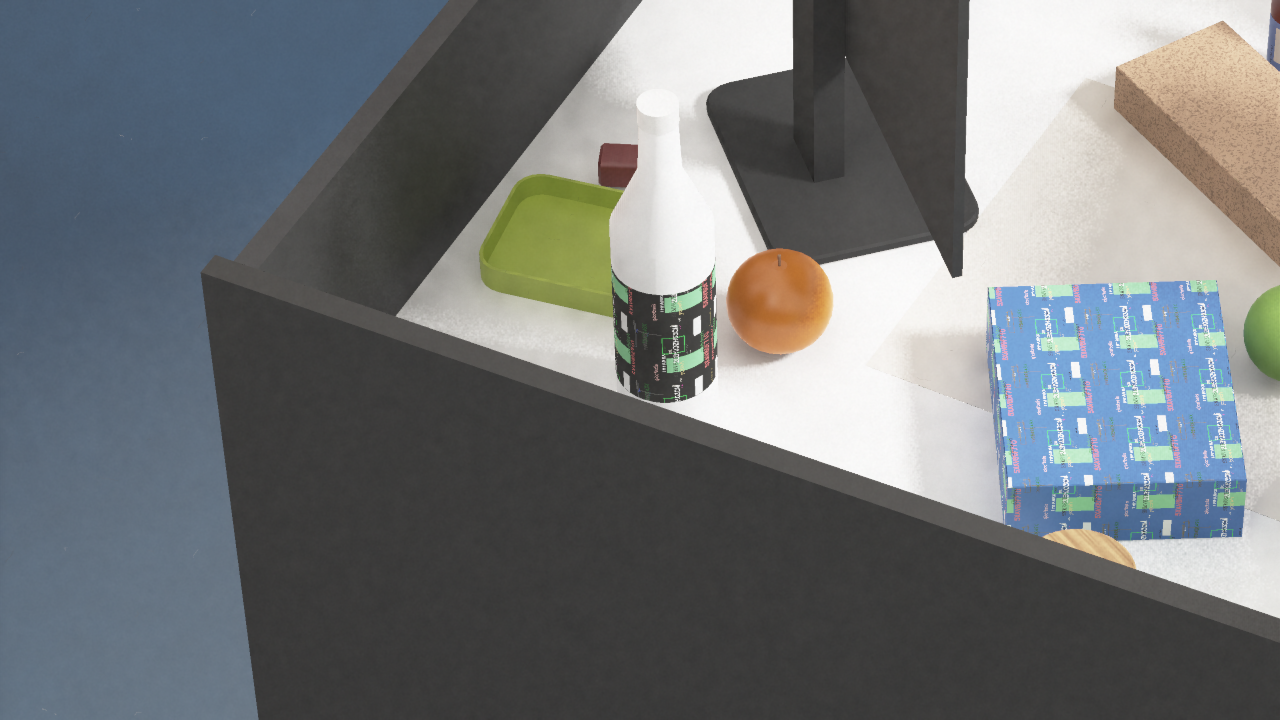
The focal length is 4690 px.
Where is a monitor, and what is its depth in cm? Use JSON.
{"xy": [835, 142], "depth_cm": 365.5}
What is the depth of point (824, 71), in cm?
360.1
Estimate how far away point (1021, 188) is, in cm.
368.1
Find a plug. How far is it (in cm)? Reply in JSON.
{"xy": [617, 164], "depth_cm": 367.8}
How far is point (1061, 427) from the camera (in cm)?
340.7
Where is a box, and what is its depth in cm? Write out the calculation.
Position in the image: (1115, 410)
Edge pixels: (993, 415), (1235, 408)
Span in the image = √((1235 - 993)² + (415 - 408)²) = 242 px
Actual span ≈ 17.6 cm
Distance from the camera = focal length × actual span / span in the image = 4690 × 17.6 / 242 = 341.1 cm
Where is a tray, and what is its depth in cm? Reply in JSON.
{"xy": [553, 244], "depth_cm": 364.7}
